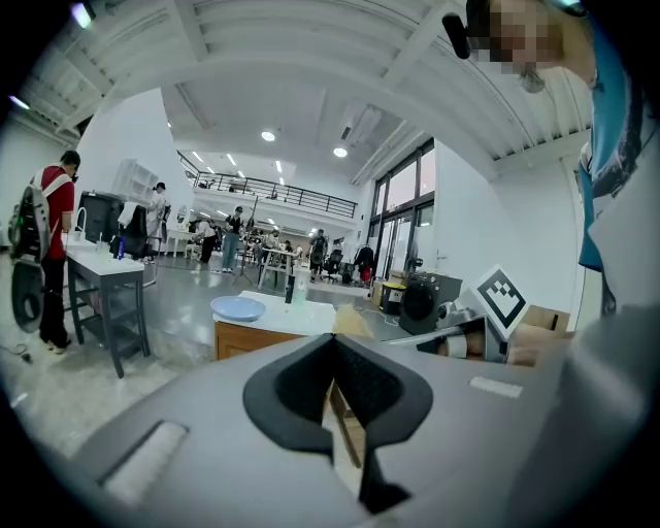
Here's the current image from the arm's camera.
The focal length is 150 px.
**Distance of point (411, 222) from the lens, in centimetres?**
The depth is 358.9 centimetres.

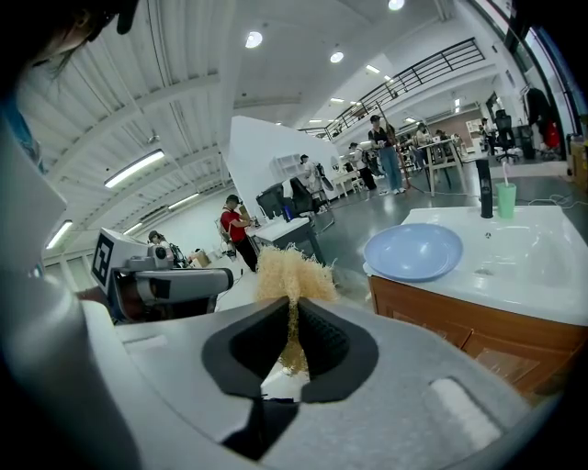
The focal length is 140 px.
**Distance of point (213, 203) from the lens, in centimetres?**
The depth is 436.5 centimetres.

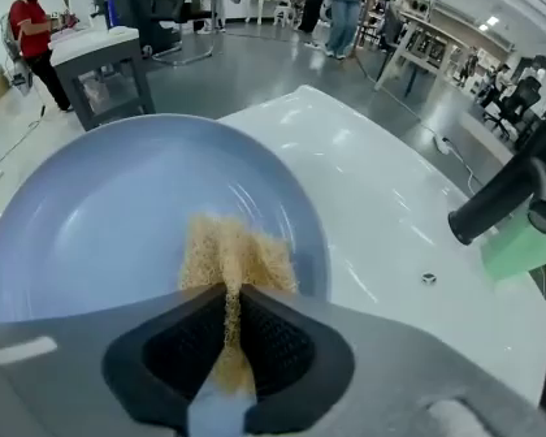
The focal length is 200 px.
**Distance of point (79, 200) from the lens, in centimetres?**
The depth is 12.3 centimetres.

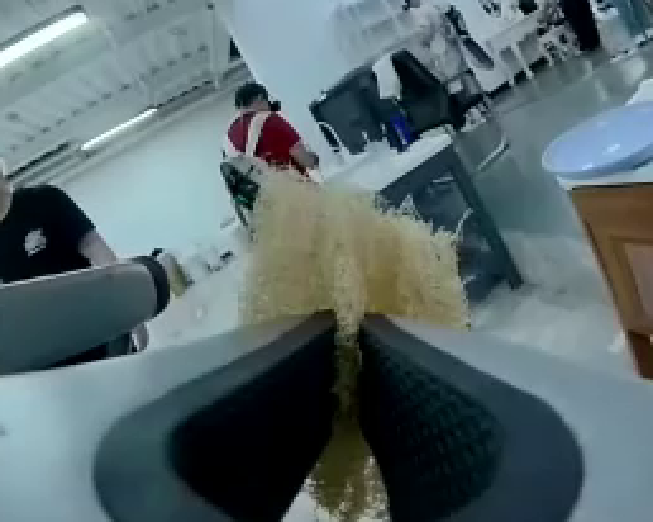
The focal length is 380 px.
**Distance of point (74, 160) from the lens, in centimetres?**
The depth is 447.6 centimetres.

